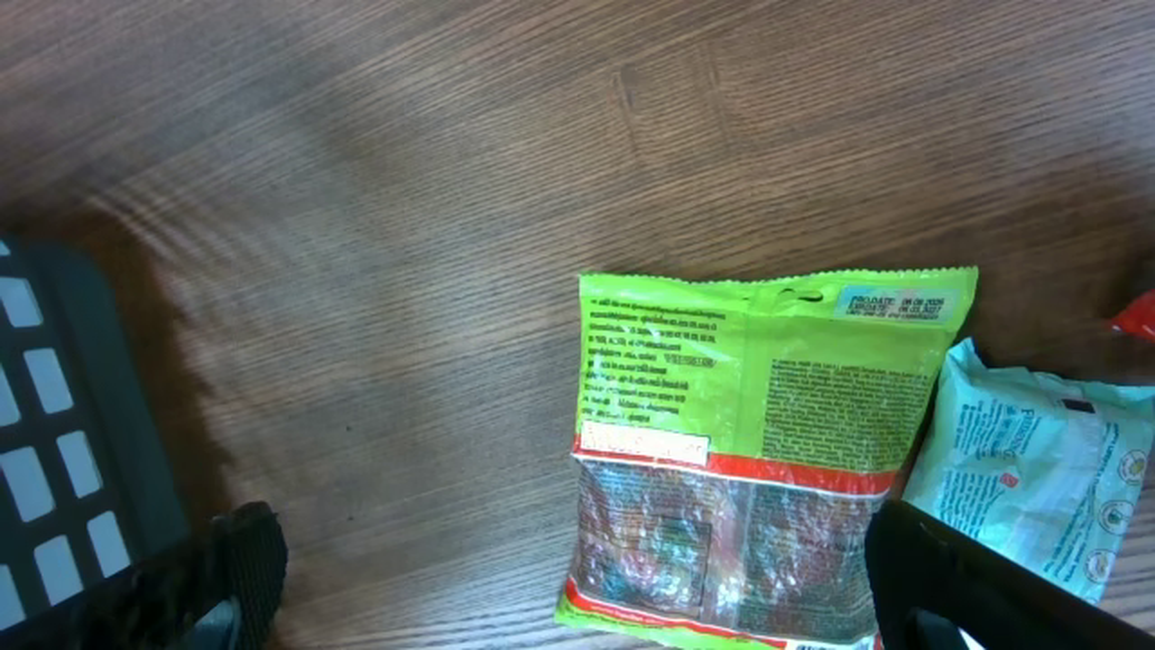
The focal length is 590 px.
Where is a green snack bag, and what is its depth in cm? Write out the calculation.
Pixel: (760, 380)
Endpoints: (577, 439), (899, 463)
Size in the image = sqrt((899 - 577)^2 + (463 - 439)^2) = 323 px
Real size: about 12.1 cm
Distance from the camera = focal length * real size / size in the image = 590 * 12.1 / 323 = 22.1 cm
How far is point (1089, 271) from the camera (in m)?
0.226
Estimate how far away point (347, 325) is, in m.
0.271
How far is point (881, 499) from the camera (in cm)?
21.8
